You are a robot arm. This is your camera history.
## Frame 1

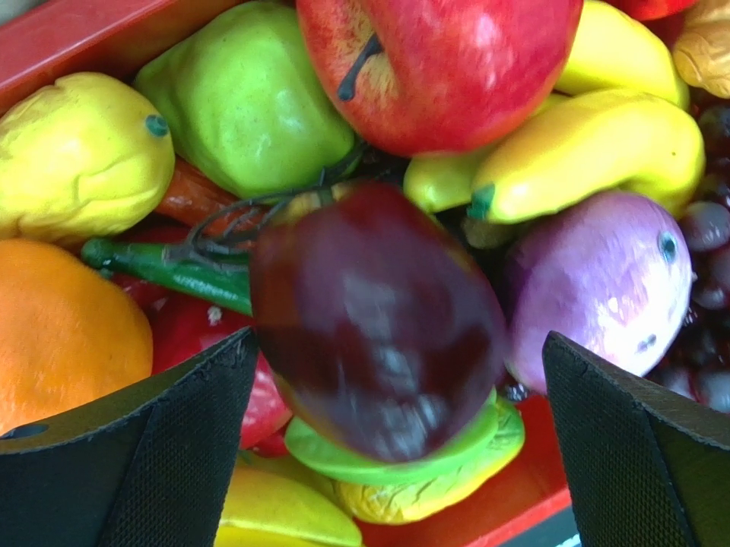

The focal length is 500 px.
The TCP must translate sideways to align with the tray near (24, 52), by 0.105m to the left.
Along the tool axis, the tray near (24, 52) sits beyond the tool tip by 0.053m.
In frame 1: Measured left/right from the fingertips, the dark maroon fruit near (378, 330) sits 0.005m to the left.
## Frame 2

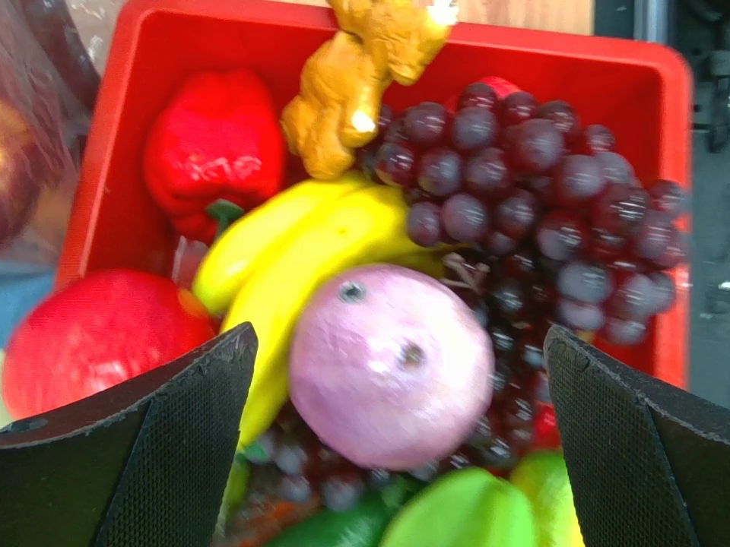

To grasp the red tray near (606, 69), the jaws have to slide right.
